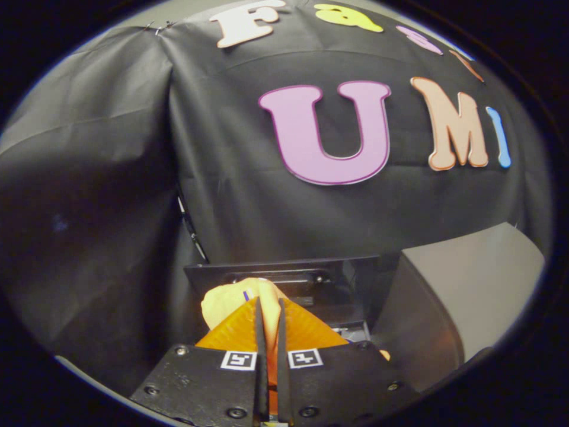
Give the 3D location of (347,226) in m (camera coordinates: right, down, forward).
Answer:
(0.174, 0.041, 0.515)

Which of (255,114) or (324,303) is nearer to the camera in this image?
(324,303)

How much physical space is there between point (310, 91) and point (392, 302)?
53.9 cm

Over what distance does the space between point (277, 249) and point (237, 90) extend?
51.9 centimetres

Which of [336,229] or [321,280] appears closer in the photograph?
[321,280]

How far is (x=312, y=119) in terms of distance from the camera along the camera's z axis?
1.331 feet

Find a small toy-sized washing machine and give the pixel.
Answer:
[458,296]

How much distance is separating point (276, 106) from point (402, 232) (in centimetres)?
51.0

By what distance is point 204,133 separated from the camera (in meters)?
0.415

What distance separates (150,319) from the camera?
280 millimetres

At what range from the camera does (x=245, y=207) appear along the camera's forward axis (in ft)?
1.709

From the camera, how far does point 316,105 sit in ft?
1.271

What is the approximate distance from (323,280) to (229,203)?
0.337 meters

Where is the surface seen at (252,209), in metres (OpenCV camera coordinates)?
(-0.086, -0.012, 0.525)

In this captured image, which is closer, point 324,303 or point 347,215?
point 324,303

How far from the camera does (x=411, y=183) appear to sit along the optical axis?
0.427 meters

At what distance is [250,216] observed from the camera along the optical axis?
52.9 cm

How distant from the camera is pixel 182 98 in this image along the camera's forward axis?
348mm
